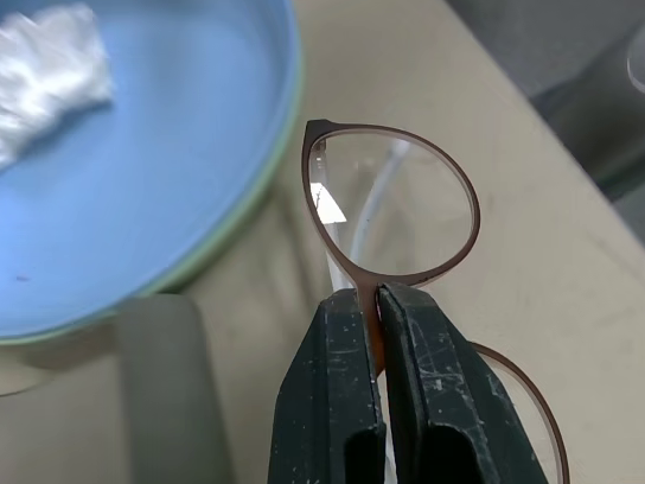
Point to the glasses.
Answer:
[397, 218]

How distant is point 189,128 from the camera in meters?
0.173

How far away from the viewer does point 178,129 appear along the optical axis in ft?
0.573

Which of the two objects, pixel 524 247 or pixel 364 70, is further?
pixel 364 70

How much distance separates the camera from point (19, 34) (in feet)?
0.646

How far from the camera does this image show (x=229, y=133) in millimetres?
169

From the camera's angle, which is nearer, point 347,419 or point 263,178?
point 347,419

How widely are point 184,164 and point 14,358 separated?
90 mm

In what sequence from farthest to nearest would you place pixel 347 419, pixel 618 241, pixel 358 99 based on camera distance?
pixel 358 99, pixel 618 241, pixel 347 419

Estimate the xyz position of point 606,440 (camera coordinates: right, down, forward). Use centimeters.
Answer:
(7.4, 5.2, 12.1)

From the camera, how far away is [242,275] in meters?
0.154

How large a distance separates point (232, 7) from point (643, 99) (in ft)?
0.829

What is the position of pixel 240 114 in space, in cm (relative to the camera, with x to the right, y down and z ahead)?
(-3.0, -4.6, 17.1)

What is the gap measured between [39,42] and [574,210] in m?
0.218

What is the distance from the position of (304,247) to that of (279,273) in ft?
0.039

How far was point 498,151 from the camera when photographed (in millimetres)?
158

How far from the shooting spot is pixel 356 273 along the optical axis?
0.120 metres

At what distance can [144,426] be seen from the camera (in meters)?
0.132
